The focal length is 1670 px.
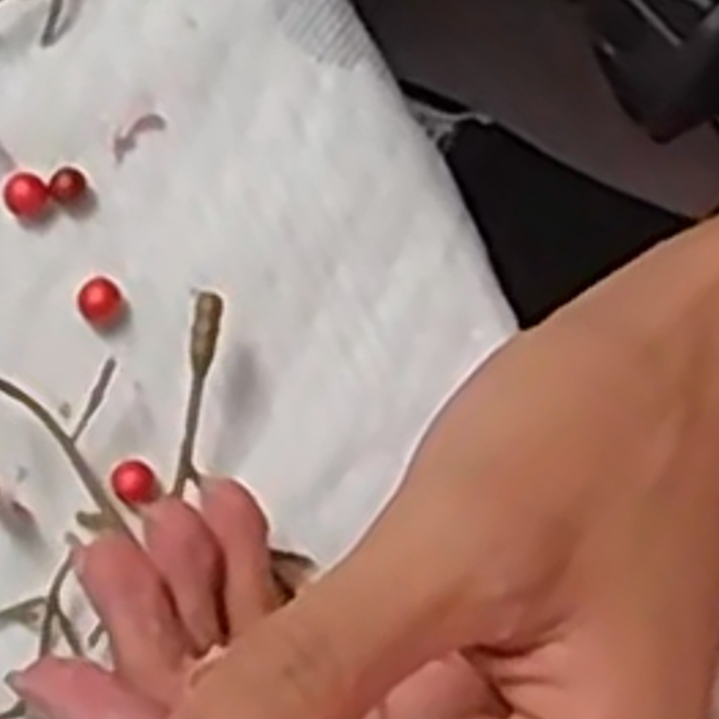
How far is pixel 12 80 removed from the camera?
1.072 feet

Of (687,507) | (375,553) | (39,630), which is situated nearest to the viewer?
(375,553)

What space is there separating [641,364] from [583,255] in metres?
0.246

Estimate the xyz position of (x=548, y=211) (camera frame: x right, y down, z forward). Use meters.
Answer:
(0.054, -0.042, 0.502)

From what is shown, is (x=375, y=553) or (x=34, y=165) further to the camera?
(x=34, y=165)

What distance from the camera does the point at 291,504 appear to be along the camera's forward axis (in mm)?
304

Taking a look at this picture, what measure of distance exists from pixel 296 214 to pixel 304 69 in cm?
3.0

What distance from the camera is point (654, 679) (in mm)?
234

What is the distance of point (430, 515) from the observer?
227mm

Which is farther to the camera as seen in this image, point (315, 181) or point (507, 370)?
point (315, 181)

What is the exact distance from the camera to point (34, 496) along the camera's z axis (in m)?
0.306

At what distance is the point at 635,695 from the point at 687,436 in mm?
43

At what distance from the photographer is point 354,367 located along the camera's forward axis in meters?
0.313

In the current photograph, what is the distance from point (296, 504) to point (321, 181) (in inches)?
2.45

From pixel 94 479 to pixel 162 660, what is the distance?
5.5 cm

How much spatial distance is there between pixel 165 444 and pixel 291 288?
0.038m

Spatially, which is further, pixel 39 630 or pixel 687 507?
pixel 39 630

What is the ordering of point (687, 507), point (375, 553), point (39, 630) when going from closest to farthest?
point (375, 553) < point (687, 507) < point (39, 630)

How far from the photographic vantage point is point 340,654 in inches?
8.45

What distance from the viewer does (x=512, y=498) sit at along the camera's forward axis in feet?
0.752

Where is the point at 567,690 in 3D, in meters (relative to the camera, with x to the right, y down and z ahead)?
(0.029, 0.046, 0.234)

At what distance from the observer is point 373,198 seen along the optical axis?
32.2 cm

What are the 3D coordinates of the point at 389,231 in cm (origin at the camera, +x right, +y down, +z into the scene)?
(0.5, -2.4, 32.0)
